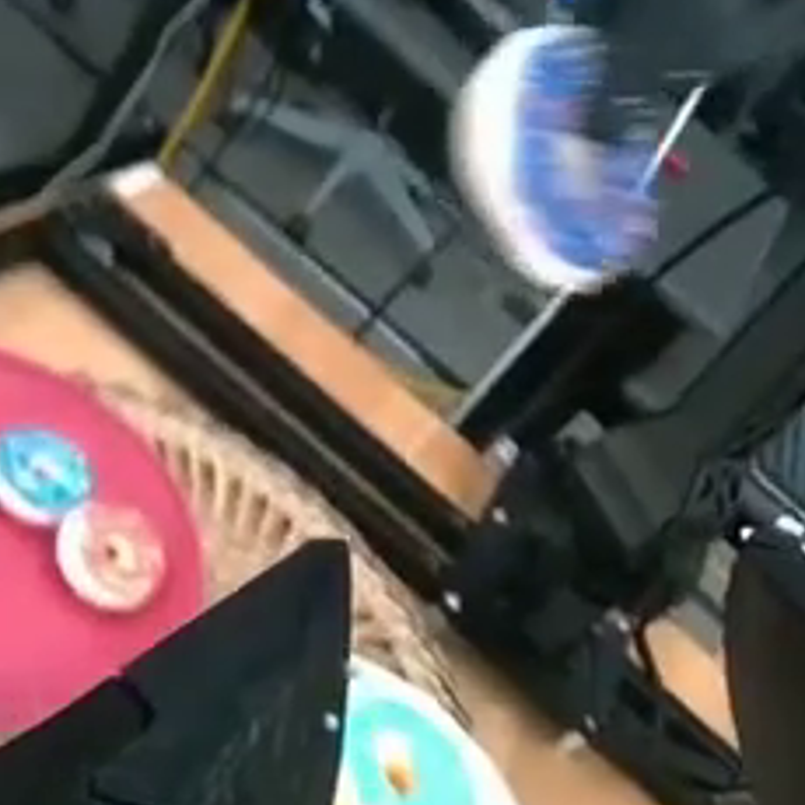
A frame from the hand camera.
For the white-iced donut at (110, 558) to come late in a sideways sweep across the picture, which side should the sweep start on, left or right?

right

To put the white-iced donut dead centre, is aiming the camera a bit more to the right the correct fix?

no

